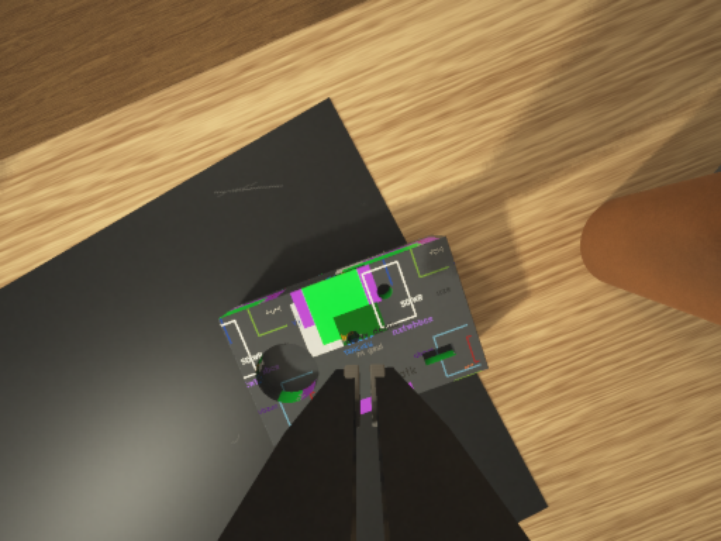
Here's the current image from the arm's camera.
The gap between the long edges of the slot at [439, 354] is 0.7 cm.
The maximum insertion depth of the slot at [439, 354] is 0.7 cm.
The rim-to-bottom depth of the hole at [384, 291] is 1.2 cm.
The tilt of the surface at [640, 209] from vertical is 7 deg.
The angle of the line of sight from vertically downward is 8 deg.
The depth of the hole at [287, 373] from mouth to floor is 1.2 cm.
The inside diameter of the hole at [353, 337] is 0.7 cm.
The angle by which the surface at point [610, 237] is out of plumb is 6 deg.
